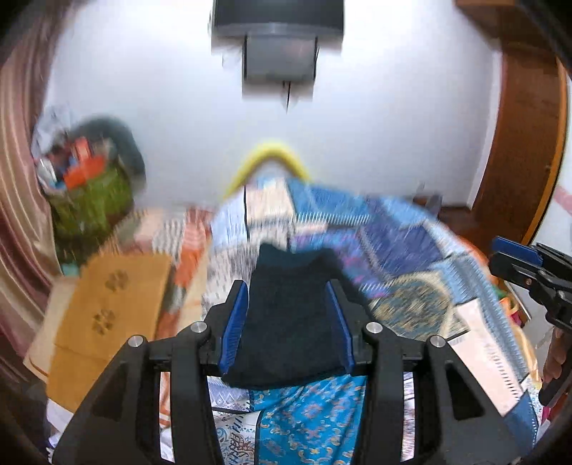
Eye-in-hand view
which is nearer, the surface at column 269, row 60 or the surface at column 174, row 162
the surface at column 269, row 60
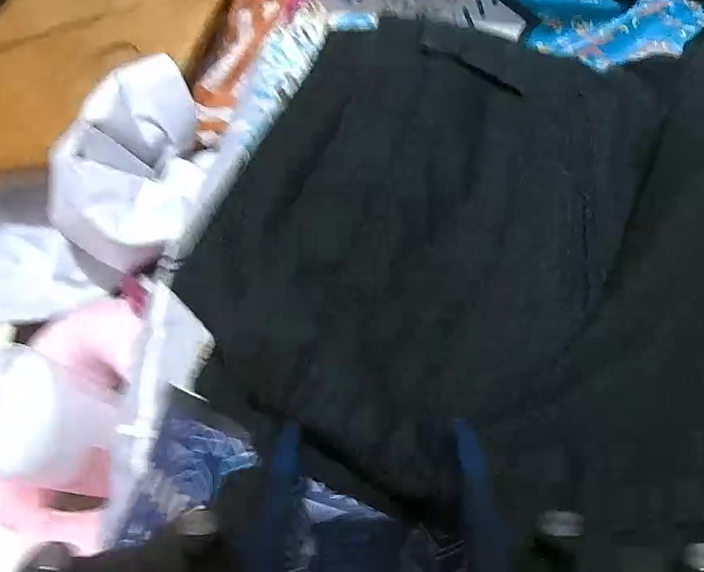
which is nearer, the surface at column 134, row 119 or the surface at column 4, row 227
the surface at column 134, row 119
